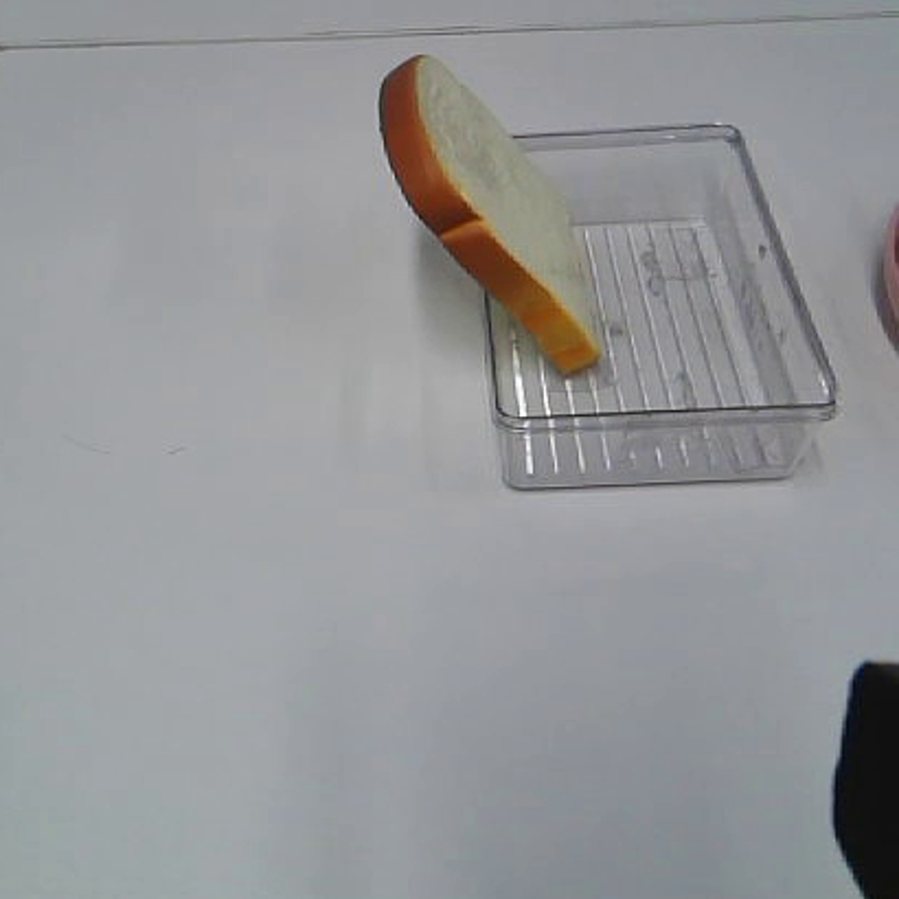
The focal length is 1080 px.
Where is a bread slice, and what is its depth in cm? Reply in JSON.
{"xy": [463, 174], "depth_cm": 43.5}
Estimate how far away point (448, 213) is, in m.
0.427
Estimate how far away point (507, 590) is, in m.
0.422
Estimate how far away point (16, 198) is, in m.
0.599
